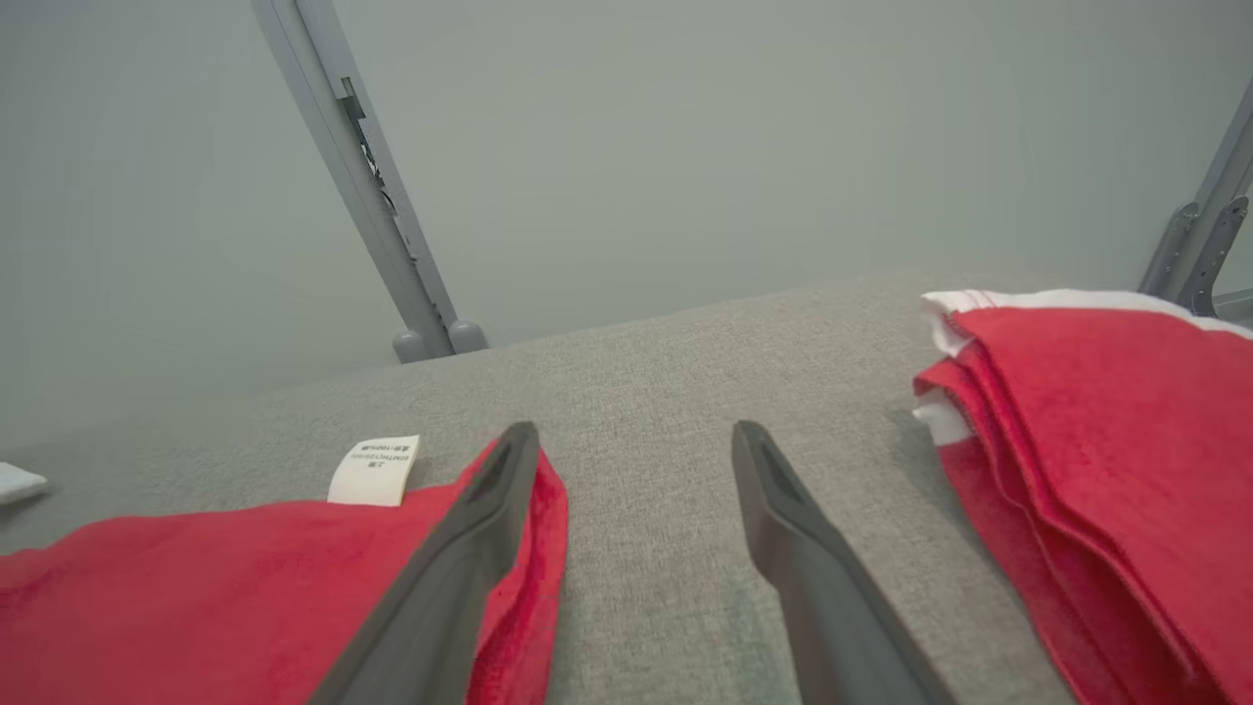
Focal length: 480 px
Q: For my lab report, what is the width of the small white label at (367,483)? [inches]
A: 1.0 in
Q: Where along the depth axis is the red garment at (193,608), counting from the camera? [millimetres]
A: 137 mm
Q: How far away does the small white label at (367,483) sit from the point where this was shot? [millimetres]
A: 171 mm
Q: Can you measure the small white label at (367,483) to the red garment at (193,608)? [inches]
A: 2.3 in
